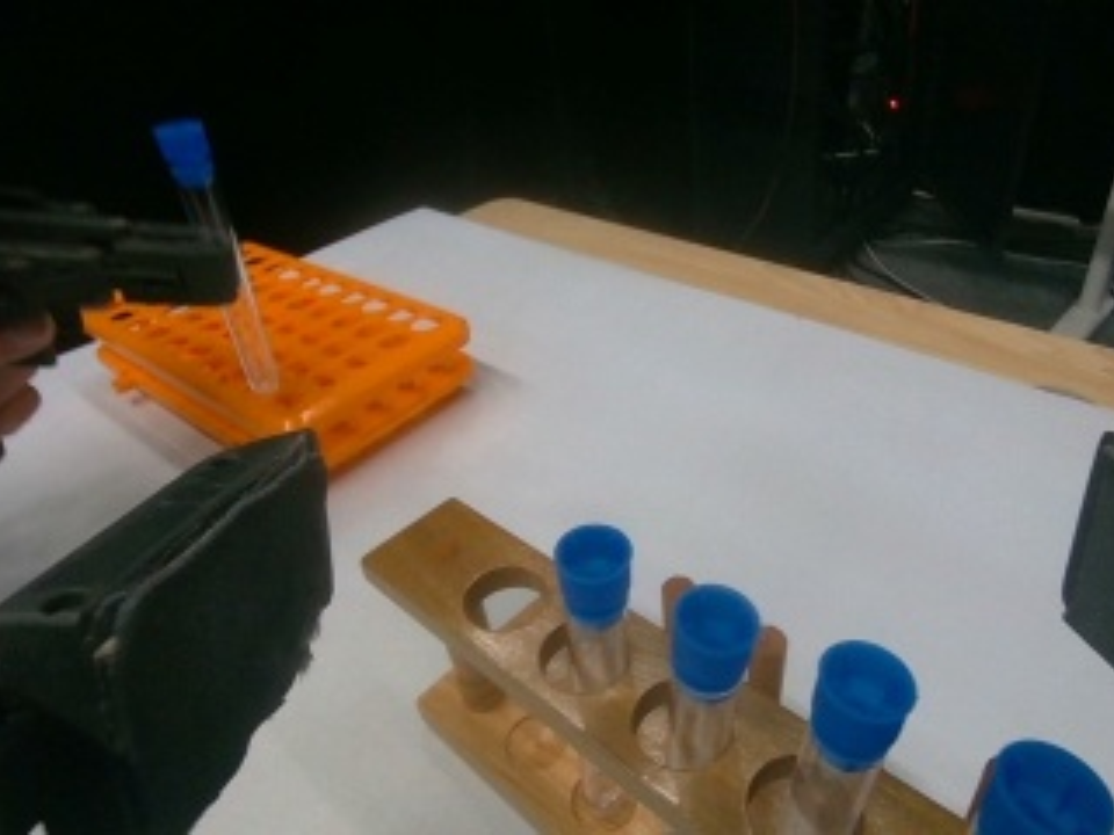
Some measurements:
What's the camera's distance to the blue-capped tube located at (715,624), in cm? 14.3 cm
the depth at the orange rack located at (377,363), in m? 0.385 m
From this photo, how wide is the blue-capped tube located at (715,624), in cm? 1.2 cm
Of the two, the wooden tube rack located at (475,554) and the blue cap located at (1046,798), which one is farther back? the wooden tube rack
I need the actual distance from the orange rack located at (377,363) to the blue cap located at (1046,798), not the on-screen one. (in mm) 341 mm
